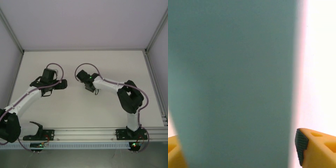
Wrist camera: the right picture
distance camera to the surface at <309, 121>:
28.5 cm
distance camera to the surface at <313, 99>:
26.9 cm
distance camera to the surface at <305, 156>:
8.2 cm
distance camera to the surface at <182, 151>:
6.5 cm
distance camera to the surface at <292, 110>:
23.3 cm
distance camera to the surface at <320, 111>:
30.5 cm
